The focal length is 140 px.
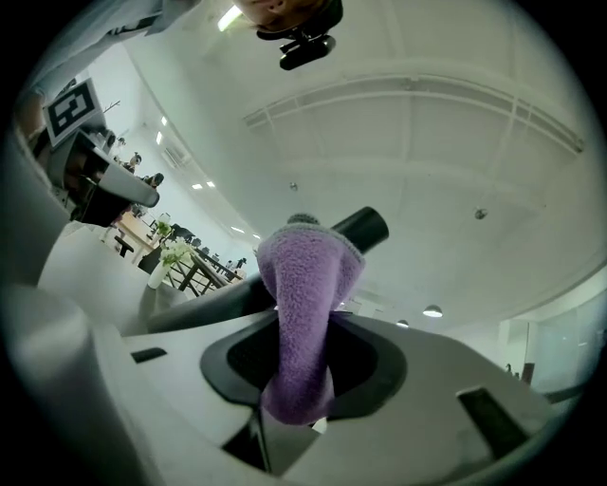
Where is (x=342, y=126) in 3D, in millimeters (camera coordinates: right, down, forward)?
(615, -1817, 1892)

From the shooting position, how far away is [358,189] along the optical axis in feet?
8.907

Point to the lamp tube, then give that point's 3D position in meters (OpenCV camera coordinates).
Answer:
(362,225), at (0.060, -0.016, 0.140)

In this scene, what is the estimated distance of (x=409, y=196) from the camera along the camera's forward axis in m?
2.252

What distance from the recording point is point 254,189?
3183 mm

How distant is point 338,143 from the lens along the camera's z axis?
7.134ft

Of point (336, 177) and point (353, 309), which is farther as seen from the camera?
point (353, 309)

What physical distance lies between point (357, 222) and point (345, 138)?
2.610 meters

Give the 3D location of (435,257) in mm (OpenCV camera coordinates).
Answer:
(3245, 419, 2796)

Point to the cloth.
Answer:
(304,305)

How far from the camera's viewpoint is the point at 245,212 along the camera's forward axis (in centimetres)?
327.5

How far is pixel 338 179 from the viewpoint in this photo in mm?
2795

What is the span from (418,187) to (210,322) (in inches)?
117.64

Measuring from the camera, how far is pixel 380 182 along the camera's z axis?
2363 mm

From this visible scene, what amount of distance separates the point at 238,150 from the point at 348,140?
7.081ft

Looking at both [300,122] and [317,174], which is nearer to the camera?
[300,122]

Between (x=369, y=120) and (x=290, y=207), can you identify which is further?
(x=290, y=207)

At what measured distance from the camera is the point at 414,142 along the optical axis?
1.538m

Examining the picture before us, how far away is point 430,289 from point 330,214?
4005 mm
